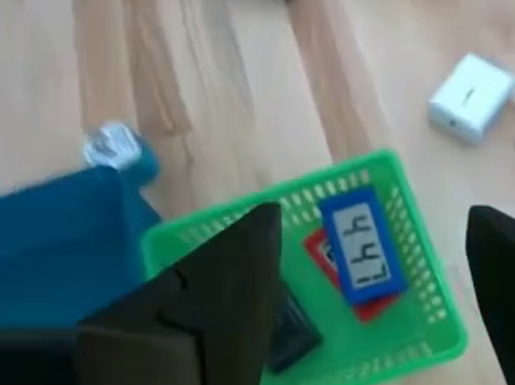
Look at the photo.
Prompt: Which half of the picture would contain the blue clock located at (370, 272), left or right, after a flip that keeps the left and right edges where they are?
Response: Right.

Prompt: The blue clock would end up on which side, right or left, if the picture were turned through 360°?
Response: Right.

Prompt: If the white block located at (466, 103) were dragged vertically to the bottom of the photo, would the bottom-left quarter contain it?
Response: No.

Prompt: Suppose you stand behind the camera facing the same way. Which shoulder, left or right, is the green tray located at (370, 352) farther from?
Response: Left.

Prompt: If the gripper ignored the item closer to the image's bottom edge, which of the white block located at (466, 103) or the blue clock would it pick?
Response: The white block.

